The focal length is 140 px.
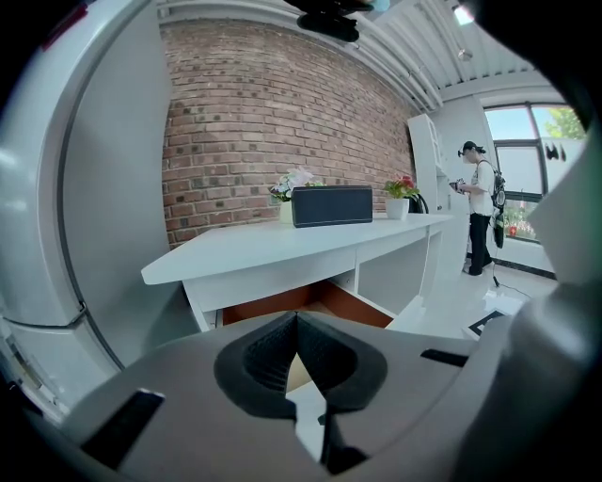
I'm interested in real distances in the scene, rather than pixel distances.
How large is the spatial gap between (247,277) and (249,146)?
0.78 m

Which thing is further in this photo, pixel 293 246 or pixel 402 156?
pixel 402 156

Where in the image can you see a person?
(481, 212)

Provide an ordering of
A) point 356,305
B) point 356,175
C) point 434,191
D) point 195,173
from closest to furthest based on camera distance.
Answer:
point 356,305
point 195,173
point 356,175
point 434,191

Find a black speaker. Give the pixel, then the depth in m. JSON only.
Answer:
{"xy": [331, 205], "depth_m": 0.358}

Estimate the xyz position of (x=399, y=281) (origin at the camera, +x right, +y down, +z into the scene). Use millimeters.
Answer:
(570, 235, 759)

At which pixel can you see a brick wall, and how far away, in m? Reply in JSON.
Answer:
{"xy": [274, 112], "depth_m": 0.696}

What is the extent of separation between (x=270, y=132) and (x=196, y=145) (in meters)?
0.42

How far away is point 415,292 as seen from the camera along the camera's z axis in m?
0.68

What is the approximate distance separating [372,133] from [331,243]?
152.7 centimetres

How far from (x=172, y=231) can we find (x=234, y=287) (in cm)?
69.1

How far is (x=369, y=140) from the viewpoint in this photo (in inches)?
43.66

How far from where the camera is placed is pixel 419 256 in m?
0.64

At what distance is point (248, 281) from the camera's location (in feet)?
0.69

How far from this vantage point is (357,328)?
0.07 m

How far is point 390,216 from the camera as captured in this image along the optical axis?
475 millimetres

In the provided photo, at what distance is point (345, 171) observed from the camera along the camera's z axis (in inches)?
40.12

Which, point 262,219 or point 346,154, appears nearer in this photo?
point 262,219

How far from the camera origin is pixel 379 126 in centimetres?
116.9

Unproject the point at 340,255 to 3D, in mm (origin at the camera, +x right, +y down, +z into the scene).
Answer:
(77, 28, 295)
